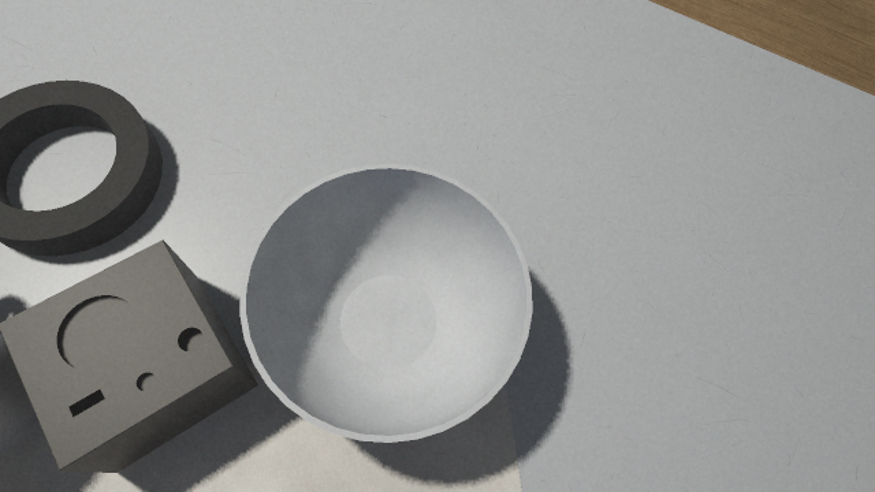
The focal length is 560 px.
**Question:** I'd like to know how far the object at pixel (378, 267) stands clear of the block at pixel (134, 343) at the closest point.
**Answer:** 1 cm

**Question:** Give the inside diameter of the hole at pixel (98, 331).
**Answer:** 4 cm

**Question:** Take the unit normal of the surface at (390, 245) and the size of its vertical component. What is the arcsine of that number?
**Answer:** 49 deg

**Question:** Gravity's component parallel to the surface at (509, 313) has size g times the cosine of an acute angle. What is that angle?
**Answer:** 19 deg

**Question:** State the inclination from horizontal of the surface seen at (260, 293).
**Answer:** 75 deg

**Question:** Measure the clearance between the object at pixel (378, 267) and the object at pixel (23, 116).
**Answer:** 10 cm

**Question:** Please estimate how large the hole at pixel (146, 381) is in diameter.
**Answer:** 1 cm

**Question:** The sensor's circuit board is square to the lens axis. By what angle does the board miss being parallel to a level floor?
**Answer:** 23 deg

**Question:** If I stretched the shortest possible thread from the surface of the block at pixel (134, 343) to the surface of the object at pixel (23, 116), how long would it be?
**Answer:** 5 cm

